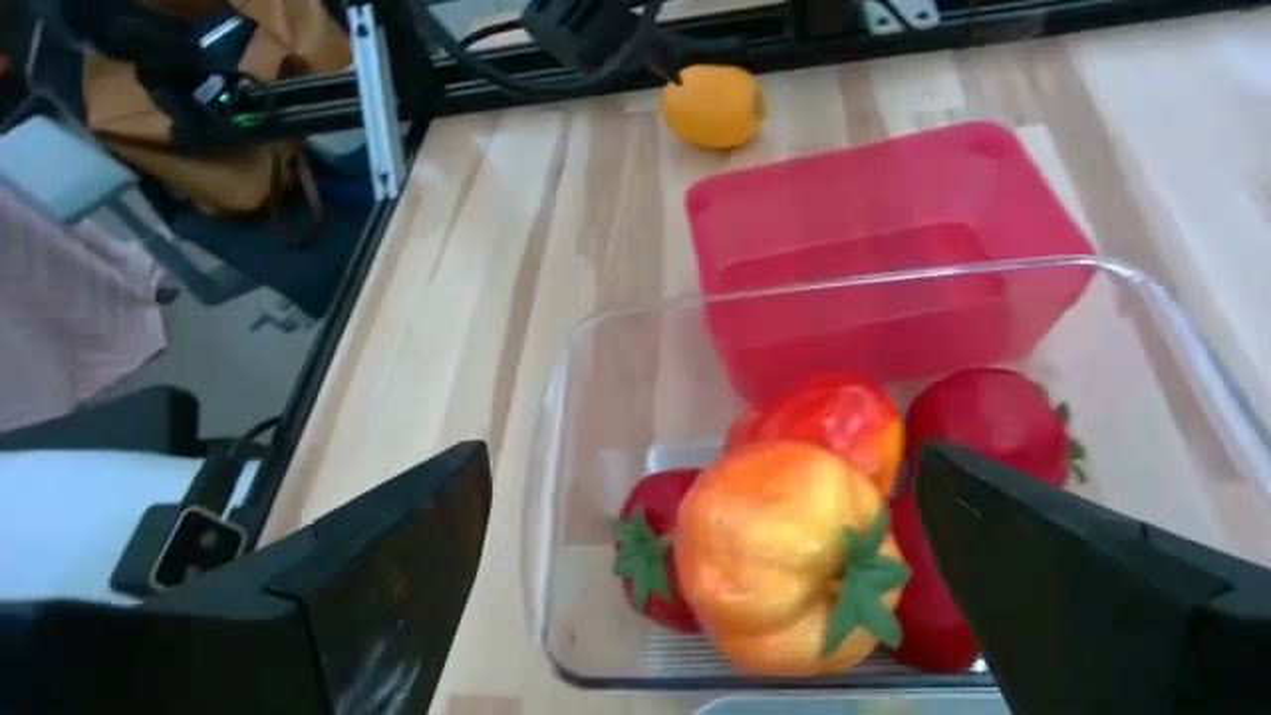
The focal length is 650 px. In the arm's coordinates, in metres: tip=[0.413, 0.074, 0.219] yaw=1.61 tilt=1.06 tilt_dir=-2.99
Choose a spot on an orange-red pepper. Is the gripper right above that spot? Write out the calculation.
Orange-red pepper: at (781, 551)
Going straight down, the gripper lands at: (752, 661)
Offset right in the image ≈ 0.013 m
Offset up in the image ≈ 0.025 m
Image right, in the arm's axes = (cos(yaw), sin(yaw)) = (cos(1.61), sin(1.61)) = (-0.039, 0.999)
Image up, in the arm's axes = (-sin(yaw), cos(yaw)) = (-0.999, -0.039)
Move = offset right × image right + offset up × image up = 0.013 × (-0.039, 0.999) + 0.025 × (-0.999, -0.039) = (-0.025, 0.012) m
Target = tip + move = (0.413, 0.074) + (-0.025, 0.012) = (0.388, 0.086) m
Length of the move = √((-0.025)² + 0.012²) = 0.028 m
Lined up (within 0.02 m)? 0.028 ≥ 0.02, so no
